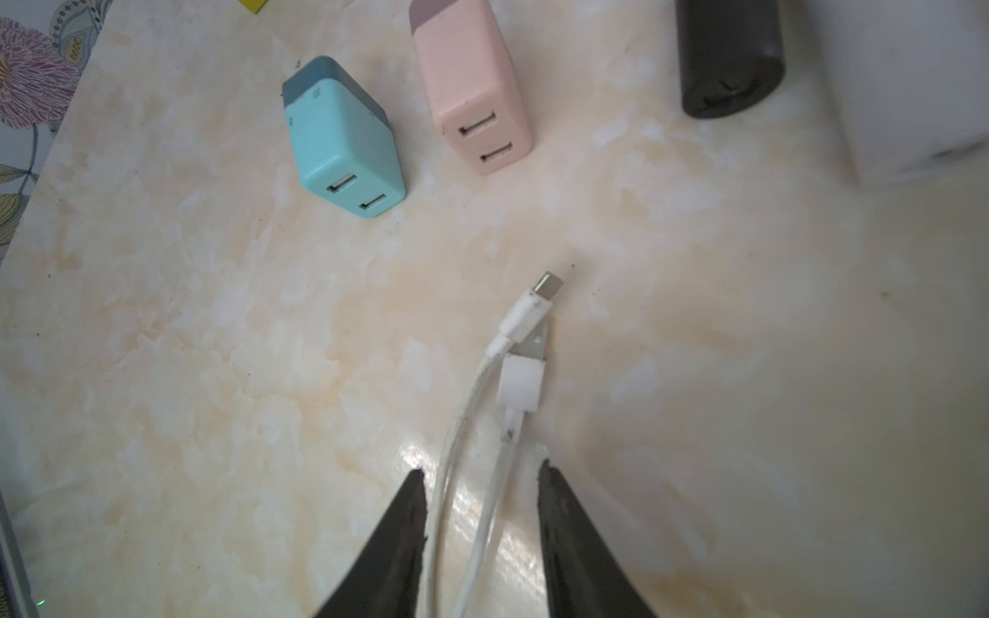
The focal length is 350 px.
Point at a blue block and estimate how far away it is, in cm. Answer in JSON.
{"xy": [341, 136], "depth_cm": 12.2}
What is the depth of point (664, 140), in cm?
11.6
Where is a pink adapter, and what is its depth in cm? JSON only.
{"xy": [465, 63], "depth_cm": 10.4}
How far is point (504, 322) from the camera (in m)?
0.12
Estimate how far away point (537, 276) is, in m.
0.13
